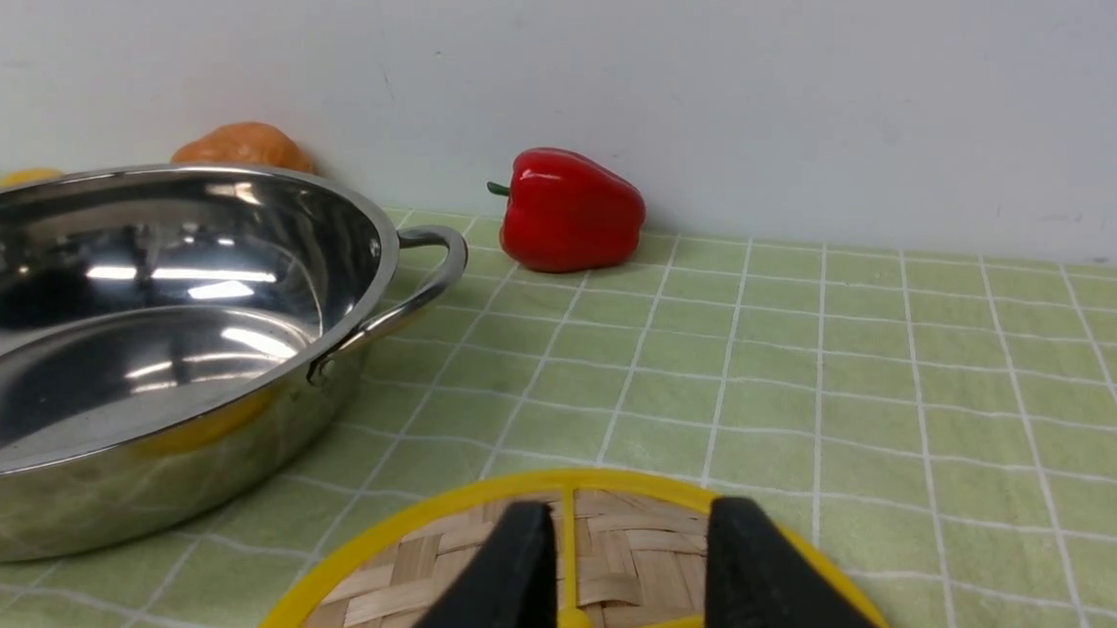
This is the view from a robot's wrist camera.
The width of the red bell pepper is 3.3 inches.
